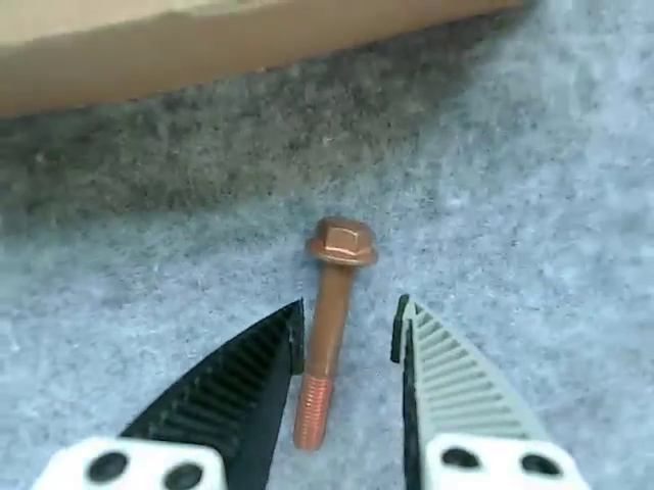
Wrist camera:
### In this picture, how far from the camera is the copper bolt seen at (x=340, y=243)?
12.2 centimetres, roughly.

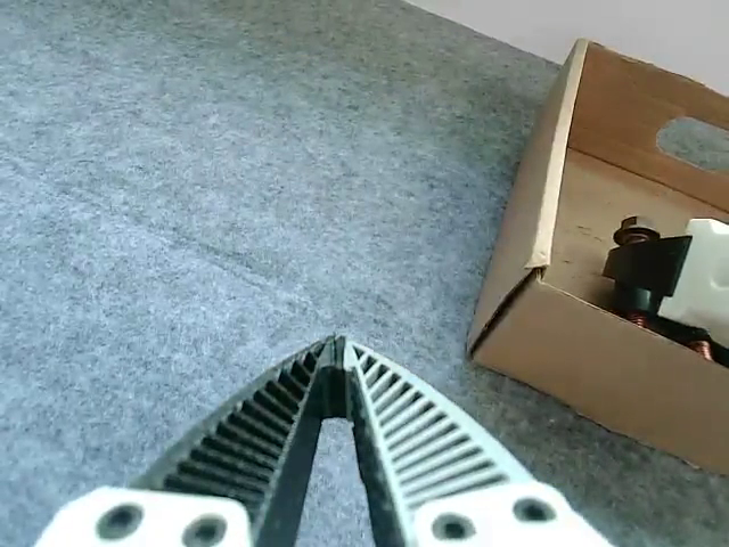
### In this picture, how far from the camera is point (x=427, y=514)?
7.2 centimetres, roughly.

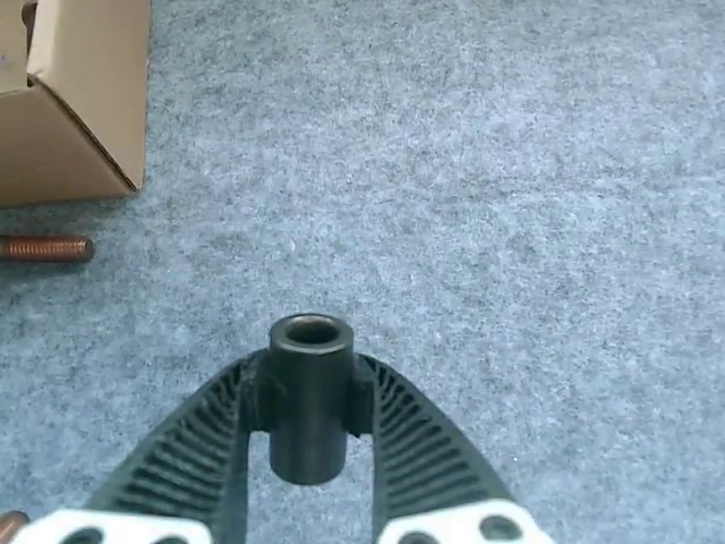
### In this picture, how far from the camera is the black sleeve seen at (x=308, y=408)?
10.9 centimetres, roughly.

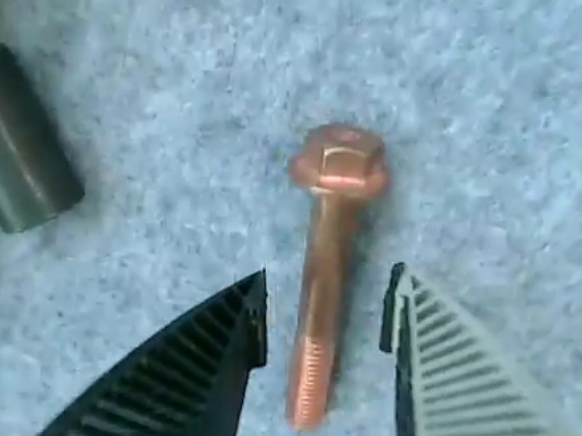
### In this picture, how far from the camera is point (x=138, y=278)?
13.7 centimetres, roughly.

